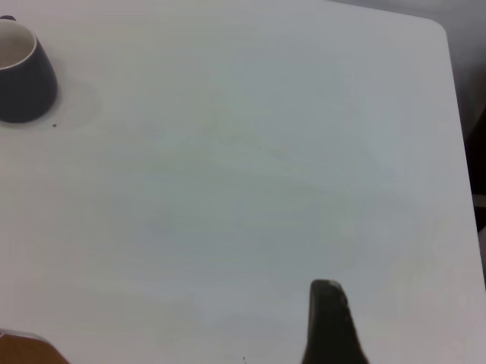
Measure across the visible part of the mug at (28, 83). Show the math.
Real size ≈ 10.2 cm
Edge pixels: (28, 29), (28, 120)
Apparent size = 120 − 29 = 91 px
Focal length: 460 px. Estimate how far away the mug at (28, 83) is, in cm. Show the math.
Distance from the camera = focal length × real size ÷ apparent size = 460 × 10.2 ÷ 91 = 51.6 cm
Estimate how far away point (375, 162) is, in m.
0.57
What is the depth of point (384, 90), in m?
0.62
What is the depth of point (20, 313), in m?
0.44
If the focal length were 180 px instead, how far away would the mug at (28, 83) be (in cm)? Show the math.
Distance from the camera = focal length × real size ÷ apparent size = 180 × 10.2 ÷ 91 = 20.2 cm
